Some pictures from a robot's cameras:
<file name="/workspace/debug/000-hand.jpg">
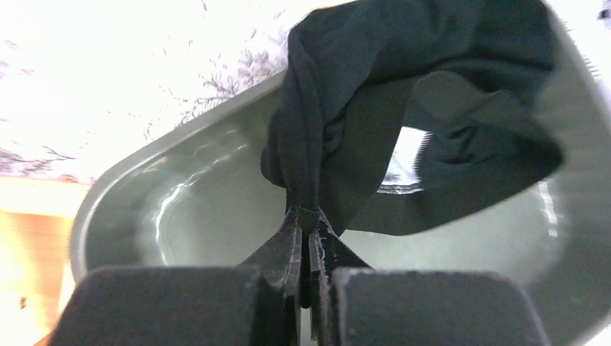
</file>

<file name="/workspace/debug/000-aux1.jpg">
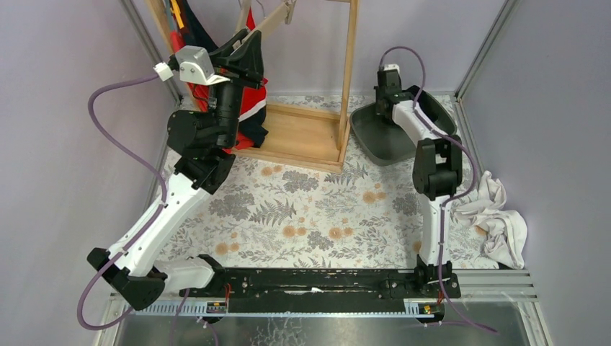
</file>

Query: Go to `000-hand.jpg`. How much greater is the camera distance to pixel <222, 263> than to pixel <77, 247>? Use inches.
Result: Approximately 2.6 inches.
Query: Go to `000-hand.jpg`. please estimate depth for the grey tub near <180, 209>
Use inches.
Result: Its depth is about 8.9 inches.
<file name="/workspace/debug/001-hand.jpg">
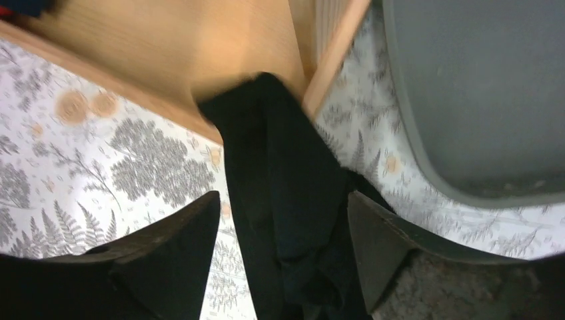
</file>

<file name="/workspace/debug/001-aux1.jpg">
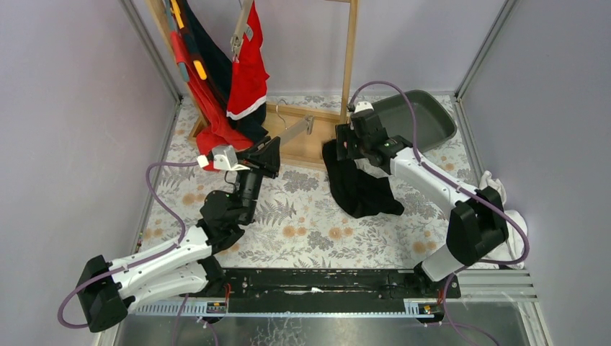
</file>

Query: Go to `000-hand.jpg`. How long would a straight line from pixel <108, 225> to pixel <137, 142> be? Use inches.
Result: Close to 2.6 inches.
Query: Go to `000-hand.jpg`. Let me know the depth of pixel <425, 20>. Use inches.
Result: It's about 7.3 inches away.
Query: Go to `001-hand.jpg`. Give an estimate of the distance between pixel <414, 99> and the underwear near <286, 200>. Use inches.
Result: About 6.3 inches, straight-line.
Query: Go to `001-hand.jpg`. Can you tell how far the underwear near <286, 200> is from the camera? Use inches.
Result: The depth is 9.8 inches.
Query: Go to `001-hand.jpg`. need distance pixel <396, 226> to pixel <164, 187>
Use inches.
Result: Straight line: 11.0 inches.
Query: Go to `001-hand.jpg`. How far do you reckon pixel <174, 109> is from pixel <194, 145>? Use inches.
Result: Best guess: 2.4 inches.
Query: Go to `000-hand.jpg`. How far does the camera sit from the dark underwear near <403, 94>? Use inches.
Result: That's 7.2 inches.
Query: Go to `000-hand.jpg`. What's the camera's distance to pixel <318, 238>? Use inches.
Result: Depth: 4.0 inches.
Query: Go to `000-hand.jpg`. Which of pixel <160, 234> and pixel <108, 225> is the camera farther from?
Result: Pixel <160, 234> is deeper.
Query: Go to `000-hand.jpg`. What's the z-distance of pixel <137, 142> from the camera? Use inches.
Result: Approximately 8.7 inches.
